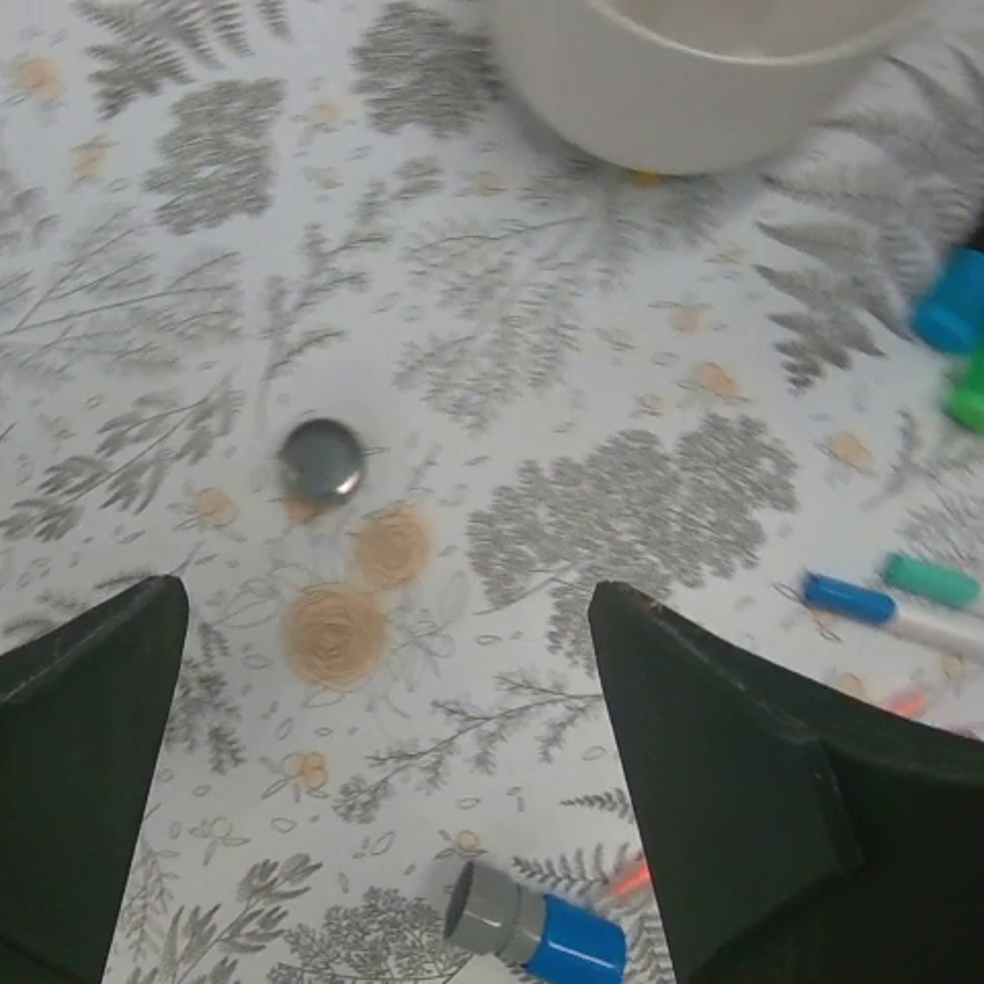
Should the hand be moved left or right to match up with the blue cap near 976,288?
right
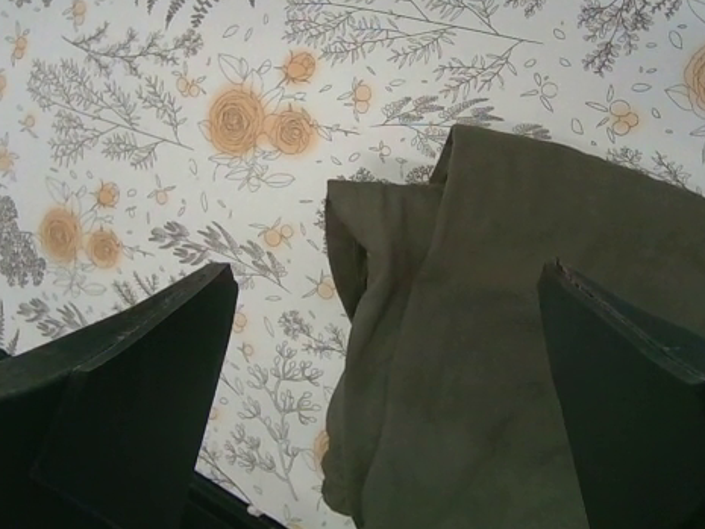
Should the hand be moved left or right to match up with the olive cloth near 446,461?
right
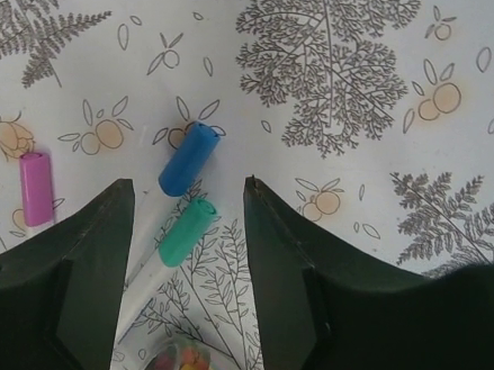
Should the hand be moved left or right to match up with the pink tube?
left
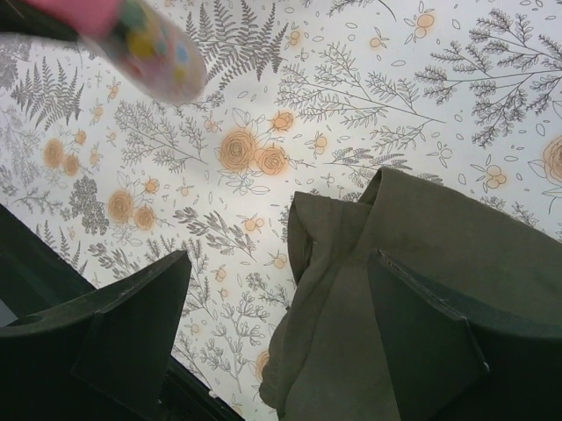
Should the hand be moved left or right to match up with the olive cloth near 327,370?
right
